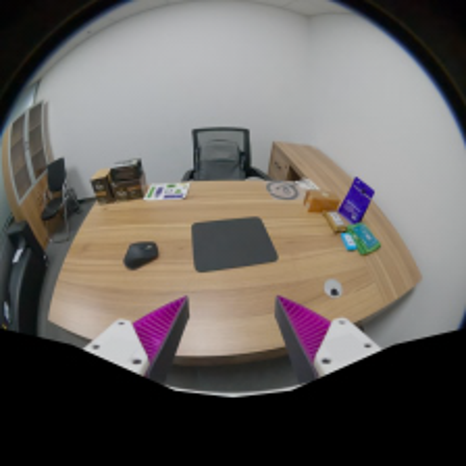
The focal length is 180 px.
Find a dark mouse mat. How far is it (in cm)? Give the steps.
Position in the image: (231, 244)
Endpoints: (194, 248), (268, 238)
Size in pixels = √((268 − 194)² + (248 − 238)²) = 75 px
Physical size ≈ 24.6 cm
Depth = focal length × physical size / size in pixels = 180 × 24.6 / 75 = 59.0 cm
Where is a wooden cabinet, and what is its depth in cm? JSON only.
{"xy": [317, 163], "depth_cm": 120.3}
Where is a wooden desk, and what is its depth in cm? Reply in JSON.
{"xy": [209, 292], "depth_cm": 46.0}
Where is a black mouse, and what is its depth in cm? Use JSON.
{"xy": [140, 254], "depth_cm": 48.1}
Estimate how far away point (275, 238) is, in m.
0.619
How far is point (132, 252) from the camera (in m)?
0.475
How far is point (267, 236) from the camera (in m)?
0.616
